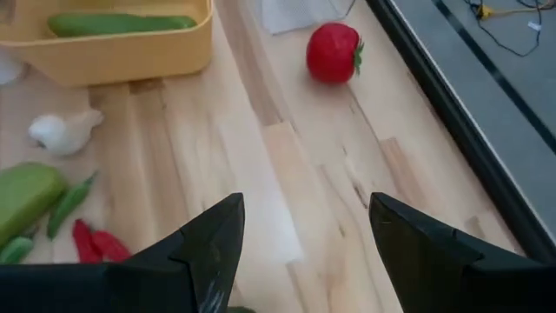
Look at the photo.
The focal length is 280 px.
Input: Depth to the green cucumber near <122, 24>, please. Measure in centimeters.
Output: 32.3 cm
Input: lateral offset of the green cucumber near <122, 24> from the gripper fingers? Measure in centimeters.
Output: Left by 19.9 cm
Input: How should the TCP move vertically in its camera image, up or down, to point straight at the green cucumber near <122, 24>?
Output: Up
